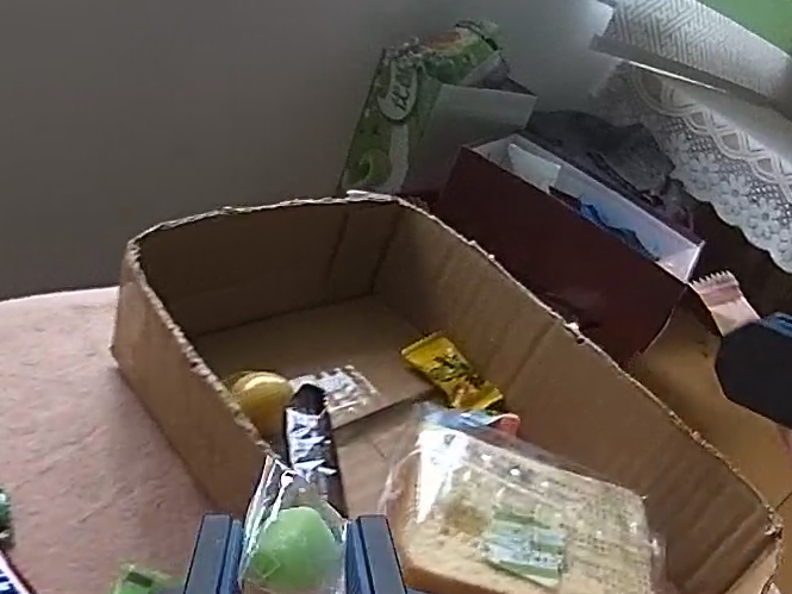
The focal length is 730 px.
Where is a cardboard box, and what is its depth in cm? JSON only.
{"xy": [292, 291], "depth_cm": 37.1}
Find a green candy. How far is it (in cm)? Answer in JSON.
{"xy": [298, 554], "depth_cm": 11.2}
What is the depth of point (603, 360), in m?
0.309
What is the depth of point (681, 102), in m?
1.063
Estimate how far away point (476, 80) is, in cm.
86.6
